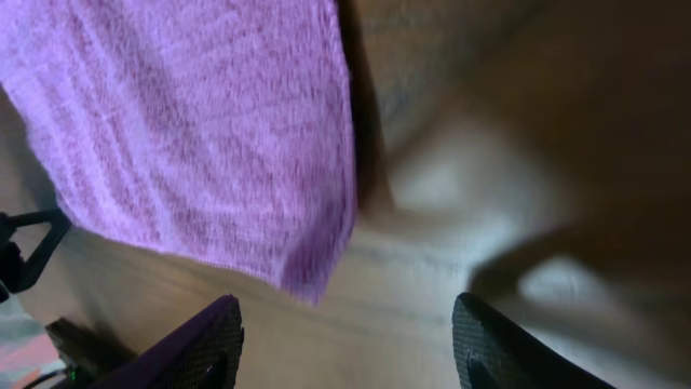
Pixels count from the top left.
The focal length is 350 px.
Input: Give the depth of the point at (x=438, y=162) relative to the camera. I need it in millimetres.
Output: Maybe 82 mm.
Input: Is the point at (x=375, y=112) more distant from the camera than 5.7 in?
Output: Nope.
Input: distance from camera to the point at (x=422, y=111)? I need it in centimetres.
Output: About 7.9 cm.
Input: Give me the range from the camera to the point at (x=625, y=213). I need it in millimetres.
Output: It's roughly 65 mm from the lens.
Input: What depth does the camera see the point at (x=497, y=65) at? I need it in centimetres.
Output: The point at (x=497, y=65) sits about 6.8 cm away.
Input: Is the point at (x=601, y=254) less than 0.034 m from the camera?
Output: Nope.
